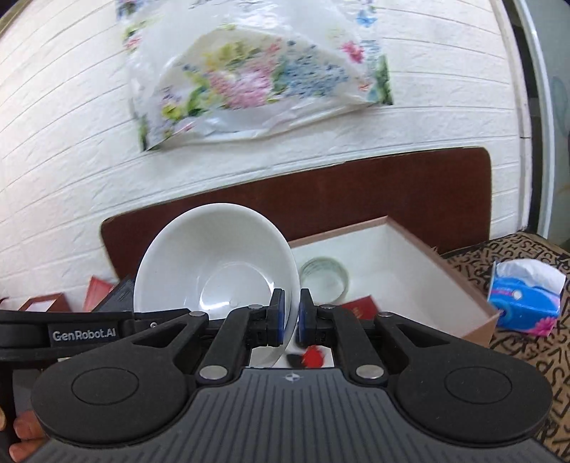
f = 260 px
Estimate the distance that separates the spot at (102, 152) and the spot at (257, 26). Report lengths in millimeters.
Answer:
About 374 mm.
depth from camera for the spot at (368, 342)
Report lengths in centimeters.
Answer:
About 7.1 cm.
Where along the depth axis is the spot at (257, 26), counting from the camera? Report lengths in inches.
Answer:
About 12.2 in.
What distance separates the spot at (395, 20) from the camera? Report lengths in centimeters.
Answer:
About 40.0 cm.
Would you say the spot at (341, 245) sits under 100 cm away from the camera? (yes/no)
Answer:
Yes.
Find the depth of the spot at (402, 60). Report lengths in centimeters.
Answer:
About 43.4 cm.
